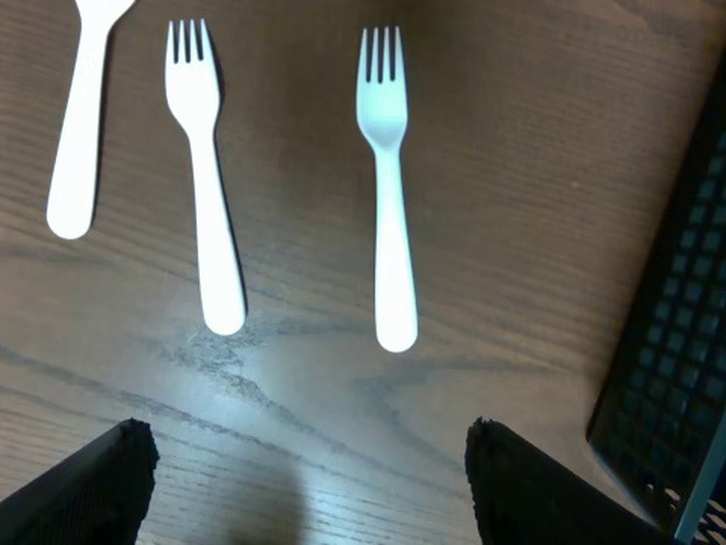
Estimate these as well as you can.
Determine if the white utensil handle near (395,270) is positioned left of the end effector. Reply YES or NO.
NO
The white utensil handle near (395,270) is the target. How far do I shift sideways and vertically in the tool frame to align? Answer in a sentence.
Aligning the claw with the white utensil handle near (395,270) in gripper coordinates takes 4.7cm to the right and 4.0cm down.
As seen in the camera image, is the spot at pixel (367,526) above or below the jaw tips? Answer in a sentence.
The spot at pixel (367,526) appears below the jaw tips in the camera image.
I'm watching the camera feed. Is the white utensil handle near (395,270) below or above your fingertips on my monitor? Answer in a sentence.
The white utensil handle near (395,270) appears above the fingertips in the frame.
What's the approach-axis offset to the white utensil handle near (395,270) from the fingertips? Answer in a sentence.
Only counting the approach direction, the white utensil handle near (395,270) is forward of the fingertip plane by 16.3cm.
